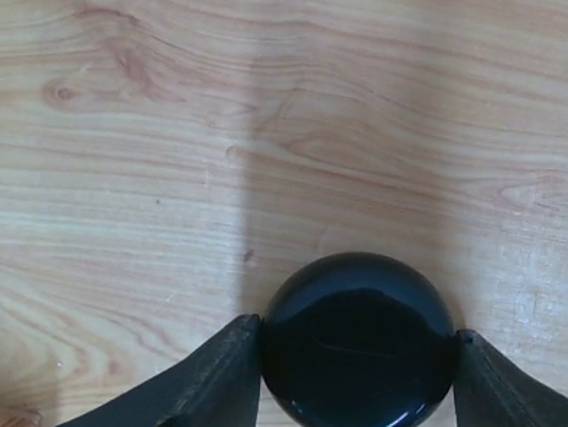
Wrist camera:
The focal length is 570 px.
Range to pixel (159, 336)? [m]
0.159 m
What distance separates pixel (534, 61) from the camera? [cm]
12.9 cm
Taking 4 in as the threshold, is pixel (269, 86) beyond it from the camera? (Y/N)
Y
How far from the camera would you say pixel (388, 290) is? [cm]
12.5 cm
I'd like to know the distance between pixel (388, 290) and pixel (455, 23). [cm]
6.3 cm
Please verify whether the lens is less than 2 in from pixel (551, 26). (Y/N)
N
